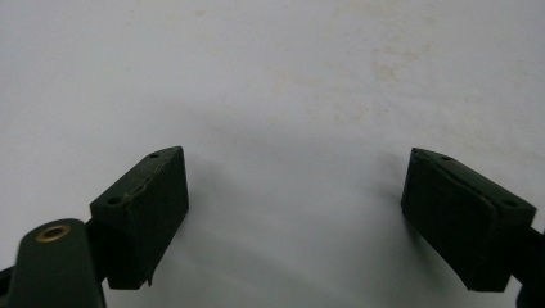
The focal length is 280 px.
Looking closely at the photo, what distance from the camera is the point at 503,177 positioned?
0.111 meters

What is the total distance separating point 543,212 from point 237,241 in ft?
0.376

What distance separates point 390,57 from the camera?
0.458 ft

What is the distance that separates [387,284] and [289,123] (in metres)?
0.070

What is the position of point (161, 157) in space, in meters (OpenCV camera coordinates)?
(-0.031, 0.001, 0.077)

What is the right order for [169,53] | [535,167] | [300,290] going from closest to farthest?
[300,290]
[535,167]
[169,53]

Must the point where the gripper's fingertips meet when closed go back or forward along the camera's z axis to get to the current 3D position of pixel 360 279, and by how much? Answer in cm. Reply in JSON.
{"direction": "back", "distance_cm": 1.9}

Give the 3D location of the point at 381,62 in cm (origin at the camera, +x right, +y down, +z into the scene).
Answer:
(5.4, -4.5, 13.8)

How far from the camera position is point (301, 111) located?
124 mm

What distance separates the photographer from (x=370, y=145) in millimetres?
116

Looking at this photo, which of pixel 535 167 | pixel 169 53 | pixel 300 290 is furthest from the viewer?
pixel 169 53

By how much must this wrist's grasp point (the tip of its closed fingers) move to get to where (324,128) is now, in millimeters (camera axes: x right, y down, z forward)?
(14, -17, 7)

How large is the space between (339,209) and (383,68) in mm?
76

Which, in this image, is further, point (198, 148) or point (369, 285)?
point (198, 148)

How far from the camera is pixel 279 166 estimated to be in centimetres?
11.1

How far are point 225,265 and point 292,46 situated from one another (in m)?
0.107

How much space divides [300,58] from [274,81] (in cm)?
2.0

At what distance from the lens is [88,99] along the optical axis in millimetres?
125

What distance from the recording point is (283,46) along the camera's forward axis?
0.464 ft

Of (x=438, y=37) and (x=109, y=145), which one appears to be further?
(x=438, y=37)

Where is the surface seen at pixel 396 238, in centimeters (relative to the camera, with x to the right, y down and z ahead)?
(4.4, 3.0, 9.9)

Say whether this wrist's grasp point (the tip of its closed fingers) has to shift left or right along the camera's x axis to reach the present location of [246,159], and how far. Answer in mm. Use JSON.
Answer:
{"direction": "left", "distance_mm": 19}

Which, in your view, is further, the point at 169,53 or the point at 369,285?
the point at 169,53

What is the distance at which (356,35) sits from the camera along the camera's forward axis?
0.146 meters

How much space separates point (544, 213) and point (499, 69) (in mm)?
73

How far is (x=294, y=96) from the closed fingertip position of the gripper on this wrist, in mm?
36

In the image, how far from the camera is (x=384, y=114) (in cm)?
12.3
